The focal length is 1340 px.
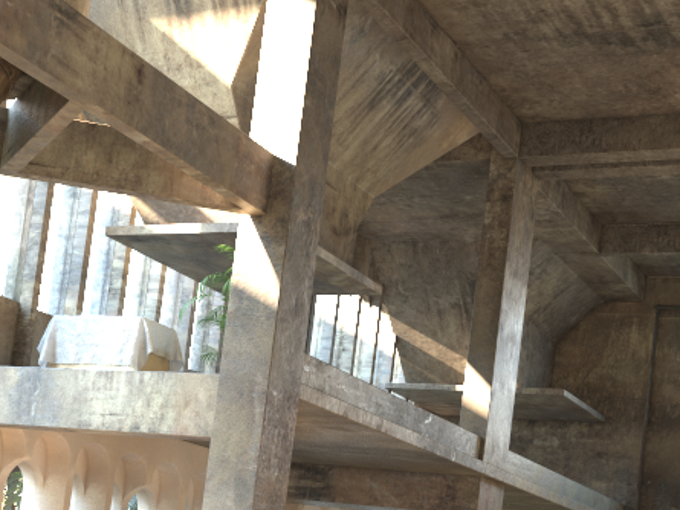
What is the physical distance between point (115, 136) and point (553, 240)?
517 inches

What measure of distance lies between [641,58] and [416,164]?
3.70 m

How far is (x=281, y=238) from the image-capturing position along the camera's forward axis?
14392 millimetres

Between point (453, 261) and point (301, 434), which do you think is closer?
point (301, 434)

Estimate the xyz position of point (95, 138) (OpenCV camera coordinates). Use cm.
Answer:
(-256, -121, 1427)

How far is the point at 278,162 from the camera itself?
14673 mm

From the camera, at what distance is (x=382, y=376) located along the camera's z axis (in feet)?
92.3

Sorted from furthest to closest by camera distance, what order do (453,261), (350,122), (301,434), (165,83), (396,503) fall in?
1. (453,261)
2. (396,503)
3. (350,122)
4. (301,434)
5. (165,83)

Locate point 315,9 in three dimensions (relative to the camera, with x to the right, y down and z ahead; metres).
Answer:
(-0.29, -2.56, 15.00)

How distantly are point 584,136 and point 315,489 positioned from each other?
677 cm

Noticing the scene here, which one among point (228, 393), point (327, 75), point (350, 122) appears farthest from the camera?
point (350, 122)

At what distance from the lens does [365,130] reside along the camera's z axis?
19.6 m

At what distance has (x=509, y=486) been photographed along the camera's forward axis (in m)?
21.3

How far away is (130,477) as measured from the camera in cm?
1959

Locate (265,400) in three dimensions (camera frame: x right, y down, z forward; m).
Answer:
(-0.77, 1.50, 13.95)

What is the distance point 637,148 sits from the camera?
68.4ft

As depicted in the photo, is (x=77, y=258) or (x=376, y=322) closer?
(x=77, y=258)

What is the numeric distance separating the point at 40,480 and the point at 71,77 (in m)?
8.00

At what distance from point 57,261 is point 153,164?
43.6 m

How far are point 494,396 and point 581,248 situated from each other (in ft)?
20.0

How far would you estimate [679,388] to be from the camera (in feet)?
95.4

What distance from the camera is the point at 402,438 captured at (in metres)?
17.2

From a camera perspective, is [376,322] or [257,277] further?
[376,322]
